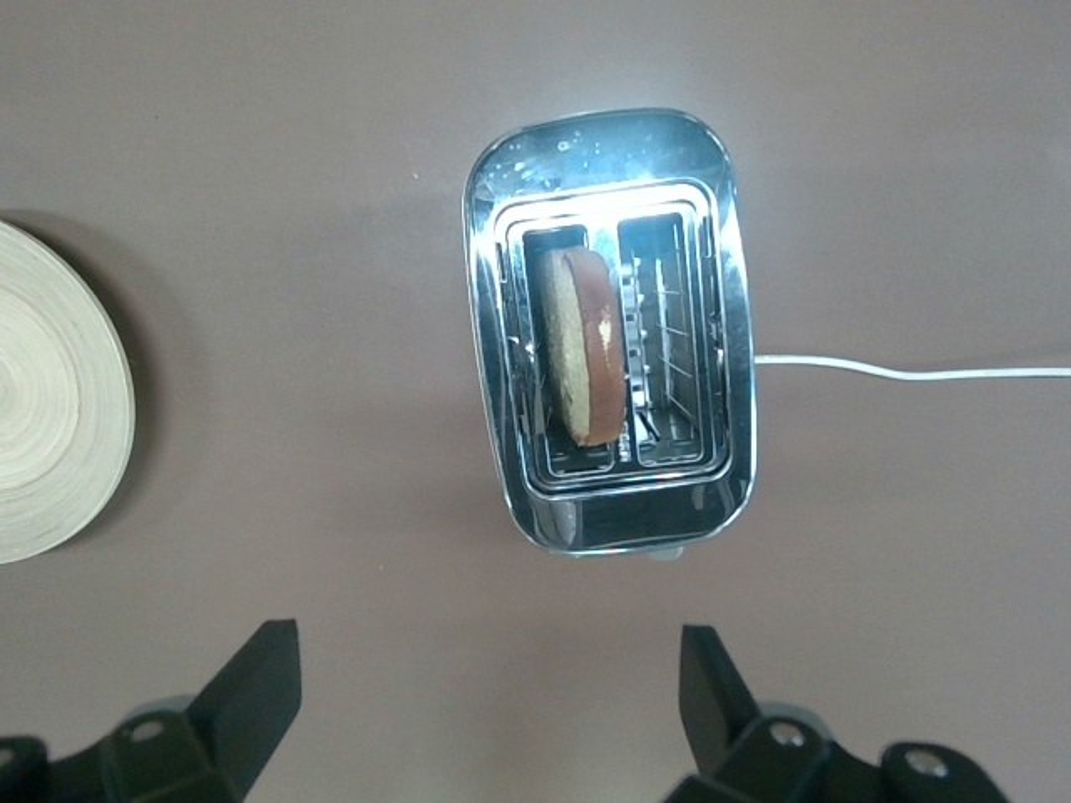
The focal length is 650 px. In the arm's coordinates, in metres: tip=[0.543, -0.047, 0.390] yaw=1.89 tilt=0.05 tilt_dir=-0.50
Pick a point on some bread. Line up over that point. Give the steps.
Bread: pixel (581, 317)
Spot straight below the gripper: (530, 451)
Error right in the picture ≈ 0.028 m
Error up in the picture ≈ 0.078 m
Picture right, in the arm's axes = (cos(yaw), sin(yaw)) = (cos(1.89), sin(1.89)) = (-0.314, 0.949)
Picture up, in the arm's axes = (-sin(yaw), cos(yaw)) = (-0.949, -0.314)
Move = error right × picture right + error up × picture up = 0.028 × (-0.314, 0.949) + 0.078 × (-0.949, -0.314) = (-0.083, 0.002) m
New position = tip + move = (0.543, -0.047) + (-0.083, 0.002) = (0.460, -0.045) m
Distance to move = √((-0.083)² + 0.002²) = 0.083 m
Already lined up (within 0.02 m)? 0.083 ≥ 0.02, so no
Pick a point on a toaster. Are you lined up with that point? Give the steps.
Toaster: pixel (633, 188)
Spot straight below the gripper: (530, 451)
Error right in the picture ≈ 0.057 m
Error up in the picture ≈ 0.145 m
Picture right, in the arm's axes = (cos(yaw), sin(yaw)) = (cos(1.89), sin(1.89)) = (-0.314, 0.949)
Picture up, in the arm's axes = (-sin(yaw), cos(yaw)) = (-0.949, -0.314)
Move = error right × picture right + error up × picture up = 0.057 × (-0.314, 0.949) + 0.145 × (-0.949, -0.314) = (-0.156, 0.009) m
New position = tip + move = (0.543, -0.047) + (-0.156, 0.009) = (0.387, -0.038) m
Distance to move = √((-0.156)² + 0.009²) = 0.156 m
Lined up (within 0.02 m)? 0.156 ≥ 0.02, so no
